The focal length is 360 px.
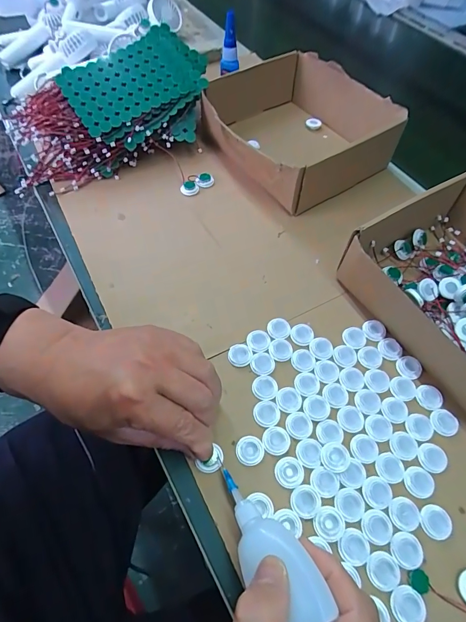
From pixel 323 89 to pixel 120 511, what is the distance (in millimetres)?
611

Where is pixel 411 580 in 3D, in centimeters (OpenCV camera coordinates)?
(12.5, 19.0, 25.3)

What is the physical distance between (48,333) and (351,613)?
268 millimetres

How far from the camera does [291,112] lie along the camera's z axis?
22.20 inches

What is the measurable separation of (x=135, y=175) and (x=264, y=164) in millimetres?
173

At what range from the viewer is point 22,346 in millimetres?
268

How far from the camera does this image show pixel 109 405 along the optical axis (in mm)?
241

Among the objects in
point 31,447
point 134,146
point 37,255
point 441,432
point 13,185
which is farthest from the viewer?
point 13,185

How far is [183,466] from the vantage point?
11.40 inches

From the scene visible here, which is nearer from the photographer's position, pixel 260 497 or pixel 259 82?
pixel 260 497

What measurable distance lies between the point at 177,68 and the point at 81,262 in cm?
28.5

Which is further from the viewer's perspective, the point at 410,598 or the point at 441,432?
the point at 441,432

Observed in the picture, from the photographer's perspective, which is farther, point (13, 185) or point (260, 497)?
point (13, 185)

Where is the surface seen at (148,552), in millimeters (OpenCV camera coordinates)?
(-200, 574, 854)

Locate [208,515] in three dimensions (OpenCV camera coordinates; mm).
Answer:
(-19, 155, 274)

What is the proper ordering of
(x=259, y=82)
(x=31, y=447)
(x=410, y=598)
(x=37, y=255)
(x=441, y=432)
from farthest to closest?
(x=37, y=255)
(x=259, y=82)
(x=31, y=447)
(x=441, y=432)
(x=410, y=598)

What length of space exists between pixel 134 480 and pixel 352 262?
34.2 centimetres

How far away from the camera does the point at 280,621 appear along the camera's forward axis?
7.23 inches

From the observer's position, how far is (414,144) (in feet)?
3.422

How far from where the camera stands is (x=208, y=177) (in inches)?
18.31

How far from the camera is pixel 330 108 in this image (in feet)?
1.733

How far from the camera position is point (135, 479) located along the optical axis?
418 millimetres

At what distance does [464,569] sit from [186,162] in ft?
1.635
